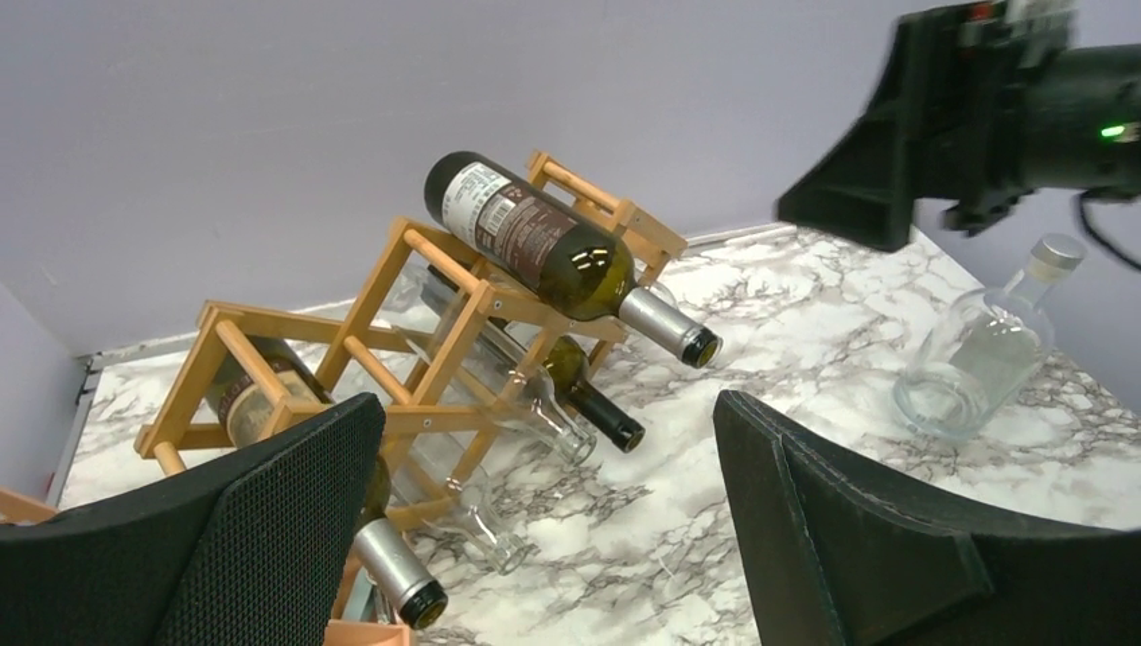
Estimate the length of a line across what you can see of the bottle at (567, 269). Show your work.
True size ≈ 6.8 cm
Edge pixels: (547, 303), (595, 226)
Apparent size = sqrt((595 - 547)^2 + (303 - 226)^2) = 91 px
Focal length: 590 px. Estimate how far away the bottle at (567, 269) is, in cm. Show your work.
Depth = focal length * true size / apparent size = 590 * 6.8 / 91 = 44.1 cm
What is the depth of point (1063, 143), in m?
0.230
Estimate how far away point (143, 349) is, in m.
0.691
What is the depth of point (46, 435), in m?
0.605
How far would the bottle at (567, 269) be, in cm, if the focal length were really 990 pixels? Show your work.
Depth = focal length * true size / apparent size = 990 * 6.8 / 91 = 74.0 cm
